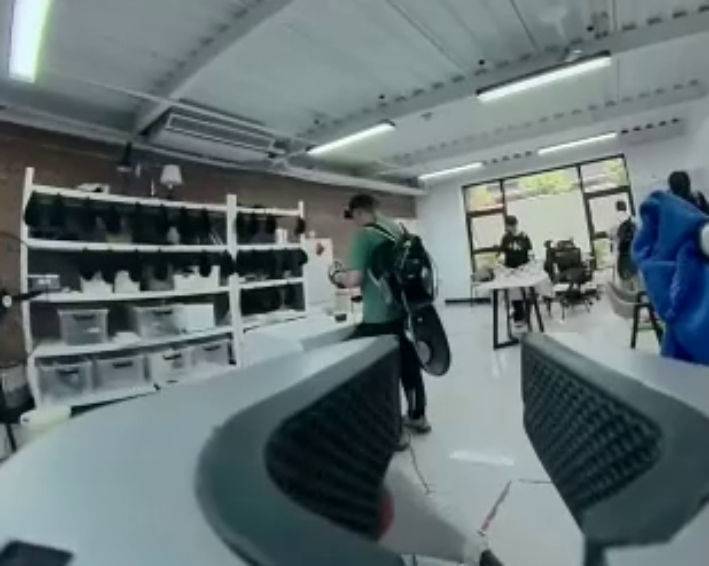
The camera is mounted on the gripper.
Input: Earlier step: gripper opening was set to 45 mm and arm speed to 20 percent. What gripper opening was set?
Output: 45 mm
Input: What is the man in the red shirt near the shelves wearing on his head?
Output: His shirt is green, not red, and he is wearing a dark cap.
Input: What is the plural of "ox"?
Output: Oxen
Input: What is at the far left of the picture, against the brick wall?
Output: White shelving with bins
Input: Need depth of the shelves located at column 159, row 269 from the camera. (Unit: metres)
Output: 3.49 m.
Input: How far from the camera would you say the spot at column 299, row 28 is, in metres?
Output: 2.20 m.
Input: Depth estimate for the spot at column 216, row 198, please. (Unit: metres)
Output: 4.53 m.
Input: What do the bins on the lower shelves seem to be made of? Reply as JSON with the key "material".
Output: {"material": "clear plastic"}
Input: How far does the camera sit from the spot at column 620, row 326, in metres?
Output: 3.55 m.
